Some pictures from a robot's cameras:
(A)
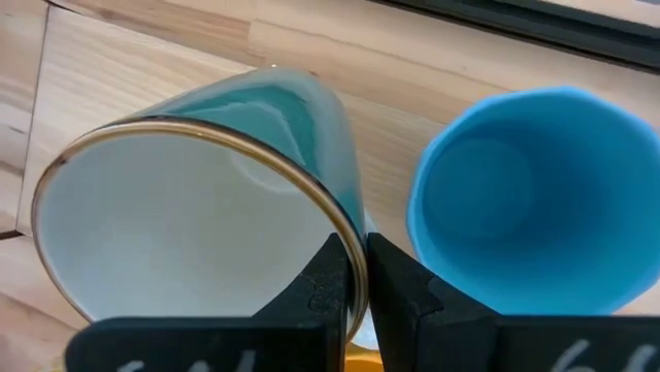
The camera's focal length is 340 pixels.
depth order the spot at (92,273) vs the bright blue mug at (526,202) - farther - the bright blue mug at (526,202)
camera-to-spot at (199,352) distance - 1.4 inches
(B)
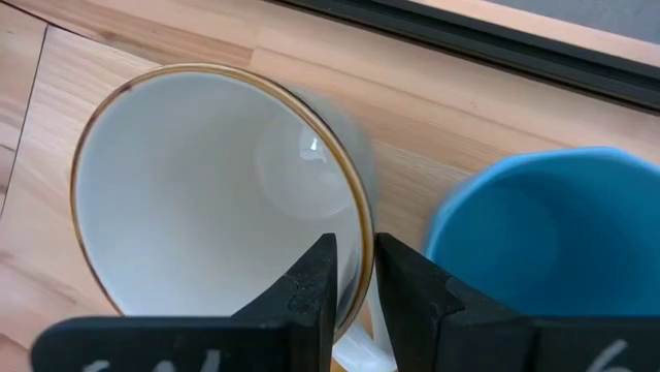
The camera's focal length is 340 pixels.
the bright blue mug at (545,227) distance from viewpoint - 6.9 inches
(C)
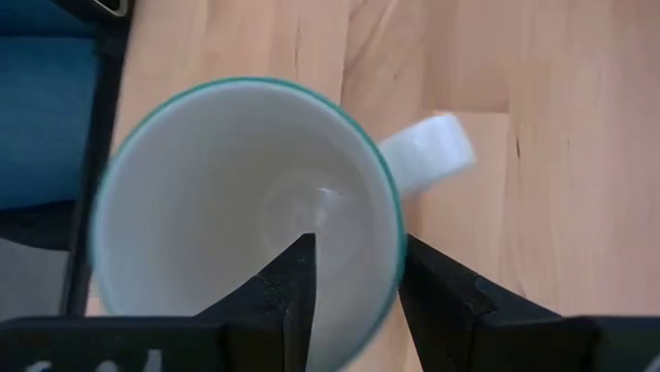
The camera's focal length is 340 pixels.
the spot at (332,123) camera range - 3.5 inches
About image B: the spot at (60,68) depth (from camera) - 10.3 inches
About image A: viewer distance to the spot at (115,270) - 4.8 inches
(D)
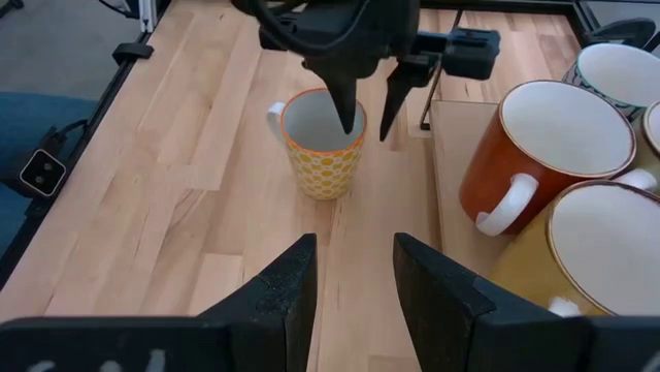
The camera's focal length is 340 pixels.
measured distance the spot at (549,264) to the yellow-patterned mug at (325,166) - 7.7 inches
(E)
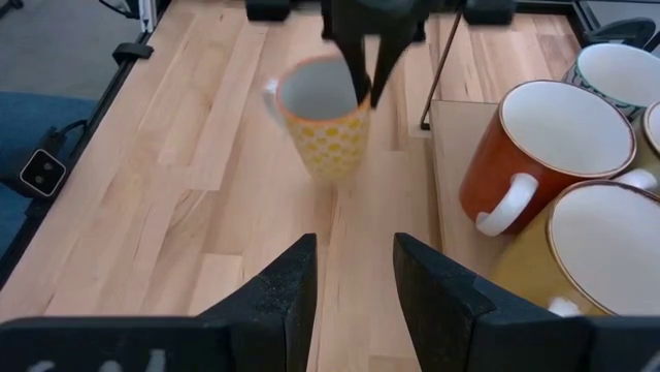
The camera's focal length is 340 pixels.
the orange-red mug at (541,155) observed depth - 9.1 inches
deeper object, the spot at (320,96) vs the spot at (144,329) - the spot at (320,96)
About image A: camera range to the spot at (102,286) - 4.7 inches
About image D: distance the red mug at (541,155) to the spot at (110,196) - 17.6 inches
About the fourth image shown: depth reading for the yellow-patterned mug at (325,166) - 12.7 inches
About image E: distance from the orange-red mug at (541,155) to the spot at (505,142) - 1.0 inches
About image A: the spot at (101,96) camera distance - 10.6 inches
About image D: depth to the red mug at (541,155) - 9.1 inches
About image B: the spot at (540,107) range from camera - 8.8 inches
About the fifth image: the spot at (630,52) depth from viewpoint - 12.2 inches
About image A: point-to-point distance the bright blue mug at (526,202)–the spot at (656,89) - 5.0 inches
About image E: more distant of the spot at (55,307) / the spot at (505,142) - the spot at (55,307)
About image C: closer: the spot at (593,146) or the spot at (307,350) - the spot at (307,350)
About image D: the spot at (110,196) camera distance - 15.8 inches
